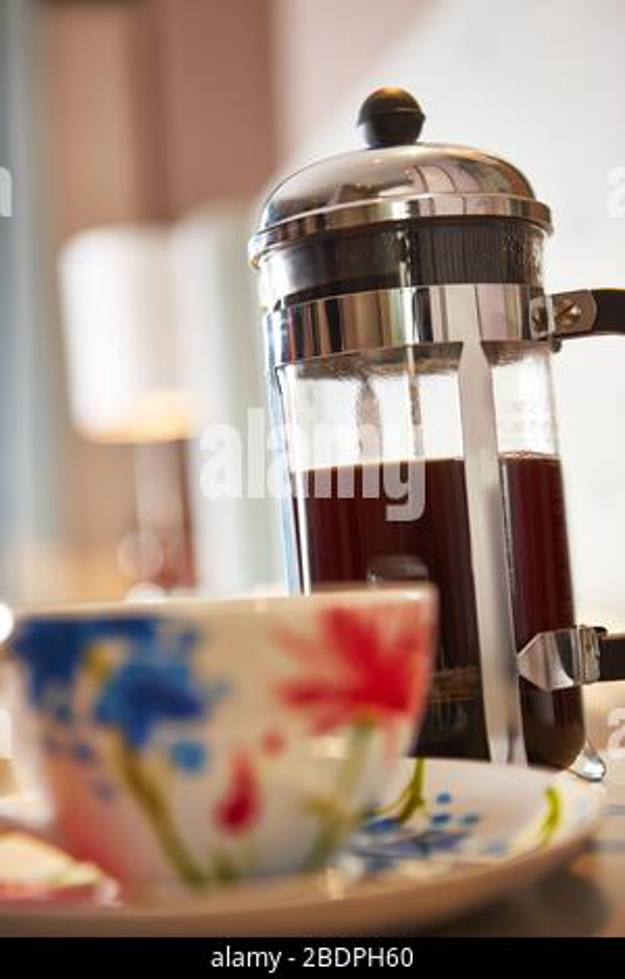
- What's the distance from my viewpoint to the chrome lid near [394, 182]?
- approximately 0.73 m
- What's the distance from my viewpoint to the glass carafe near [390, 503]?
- approximately 0.71 m
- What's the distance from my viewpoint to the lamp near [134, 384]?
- approximately 2.59 m
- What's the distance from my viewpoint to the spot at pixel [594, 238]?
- approximately 1.27 m
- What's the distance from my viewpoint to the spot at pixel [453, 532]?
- approximately 0.71 m
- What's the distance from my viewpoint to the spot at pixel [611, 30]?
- approximately 1.26 m
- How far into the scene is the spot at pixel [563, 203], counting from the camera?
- approximately 1.32 m
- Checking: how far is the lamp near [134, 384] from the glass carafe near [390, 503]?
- approximately 1.90 m
